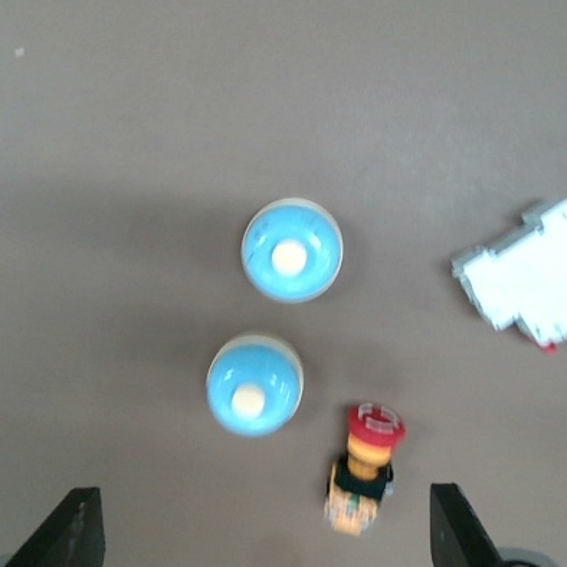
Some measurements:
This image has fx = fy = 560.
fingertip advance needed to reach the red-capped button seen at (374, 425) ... 18.6 cm.
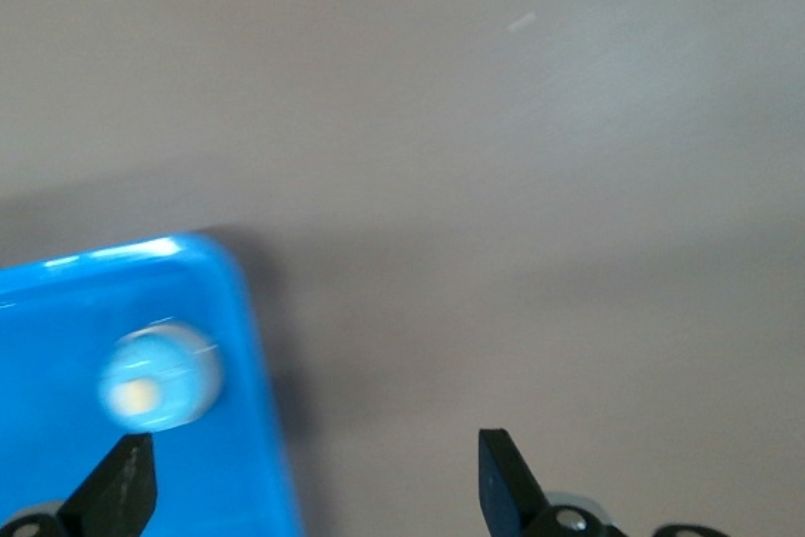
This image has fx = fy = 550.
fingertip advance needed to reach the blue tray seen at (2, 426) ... 19.6 cm.
